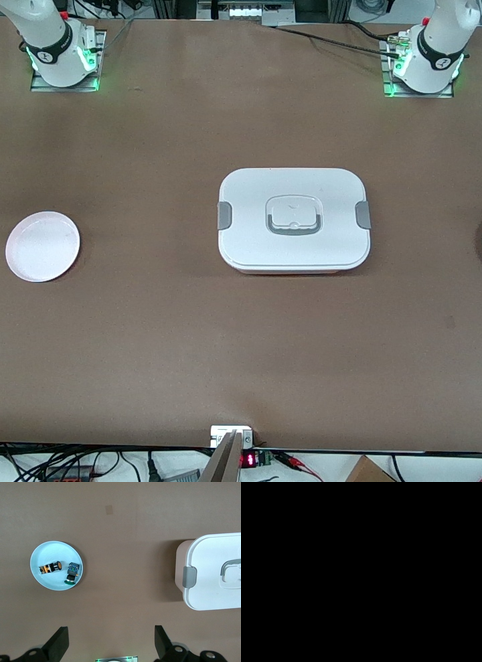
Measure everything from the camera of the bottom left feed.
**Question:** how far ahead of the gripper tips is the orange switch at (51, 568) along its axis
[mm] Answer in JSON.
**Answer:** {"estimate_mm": 351}

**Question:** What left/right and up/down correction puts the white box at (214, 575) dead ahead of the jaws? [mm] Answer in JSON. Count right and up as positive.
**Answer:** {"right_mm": 282, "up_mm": 33}

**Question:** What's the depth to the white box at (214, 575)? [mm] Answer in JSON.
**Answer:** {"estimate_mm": 424}

